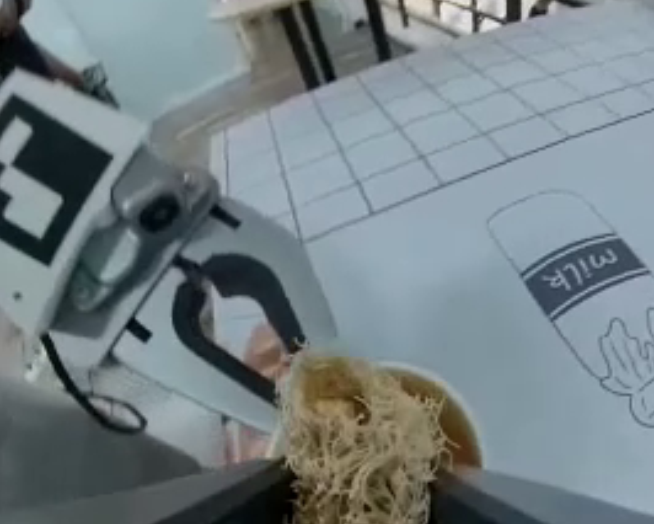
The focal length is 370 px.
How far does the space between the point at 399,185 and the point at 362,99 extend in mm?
194

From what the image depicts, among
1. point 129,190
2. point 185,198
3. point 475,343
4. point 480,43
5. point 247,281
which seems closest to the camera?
point 129,190

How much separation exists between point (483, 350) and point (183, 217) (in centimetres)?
19.5

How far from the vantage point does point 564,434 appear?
6.93 inches

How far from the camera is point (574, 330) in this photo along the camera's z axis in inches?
8.27

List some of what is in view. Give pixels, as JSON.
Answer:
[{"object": "cup", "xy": [451, 399]}]

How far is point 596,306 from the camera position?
0.213 metres

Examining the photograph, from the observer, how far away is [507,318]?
0.233 metres

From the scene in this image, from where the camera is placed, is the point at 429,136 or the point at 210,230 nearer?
the point at 210,230

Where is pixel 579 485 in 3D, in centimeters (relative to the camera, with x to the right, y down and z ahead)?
(13.7, 12.3, 15.6)

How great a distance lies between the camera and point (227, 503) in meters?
0.071

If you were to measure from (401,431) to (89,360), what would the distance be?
0.470ft

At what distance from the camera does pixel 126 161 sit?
14.4 cm

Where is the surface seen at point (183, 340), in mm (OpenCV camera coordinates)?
(-67, 36, 166)

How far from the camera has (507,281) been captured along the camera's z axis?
250mm

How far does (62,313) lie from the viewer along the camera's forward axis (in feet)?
0.498

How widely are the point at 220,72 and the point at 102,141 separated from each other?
340.2 cm

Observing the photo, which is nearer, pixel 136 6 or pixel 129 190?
pixel 129 190
